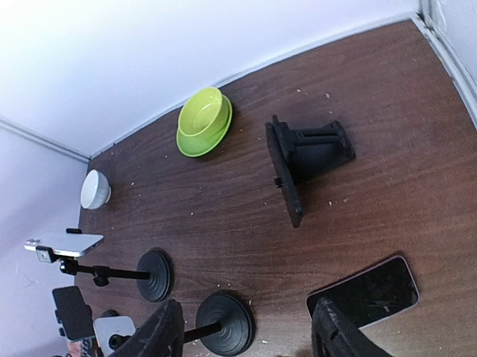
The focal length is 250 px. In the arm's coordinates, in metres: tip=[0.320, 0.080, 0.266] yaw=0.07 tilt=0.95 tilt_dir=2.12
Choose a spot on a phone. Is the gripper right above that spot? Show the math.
Phone: at (381, 291)
Spot straight below the gripper: (353, 280)
Error right in the image ≈ 0.037 m
Error up in the image ≈ -0.020 m
Image right, in the arm's axes = (cos(yaw), sin(yaw)) = (cos(0.07), sin(0.07)) = (0.998, 0.070)
Image up, in the arm's axes = (-sin(yaw), cos(yaw)) = (-0.070, 0.998)
Move = error right × image right + error up × image up = 0.037 × (0.998, 0.070) + (-0.020) × (-0.070, 0.998) = (0.038, -0.017) m
Target = tip + move = (0.320, 0.080) + (0.038, -0.017) = (0.358, 0.063) m
Length of the move = √(0.038² + (-0.017)²) = 0.042 m
Lined up (within 0.02 m)? 0.042 ≥ 0.02, so no
